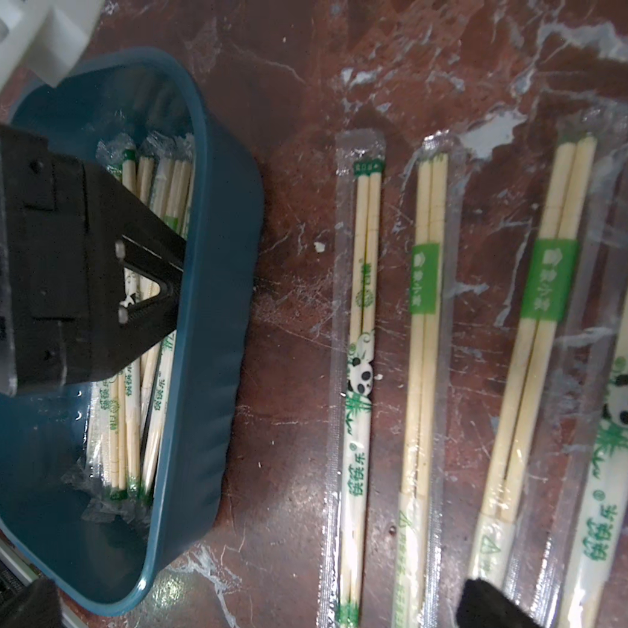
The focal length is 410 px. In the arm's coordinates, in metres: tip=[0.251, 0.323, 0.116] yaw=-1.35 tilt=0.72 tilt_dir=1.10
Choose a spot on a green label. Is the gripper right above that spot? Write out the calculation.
Green label: pixel (555, 252)
Spot straight below the gripper: (391, 477)
Error right in the image ≈ 0.058 m
Error up in the image ≈ 0.085 m
Image right, in the arm's axes = (cos(yaw), sin(yaw)) = (cos(-1.35), sin(-1.35)) = (0.219, -0.976)
Image up, in the arm's axes = (-sin(yaw), cos(yaw)) = (0.976, 0.219)
Move = error right × image right + error up × image up = 0.058 × (0.219, -0.976) + 0.085 × (0.976, 0.219) = (0.096, -0.038) m
New position = tip + move = (0.251, 0.323) + (0.096, -0.038) = (0.347, 0.285) m
Length of the move = √(0.096² + (-0.038)²) = 0.103 m
Lined up (within 0.02 m)? 0.103 ≥ 0.02, so no
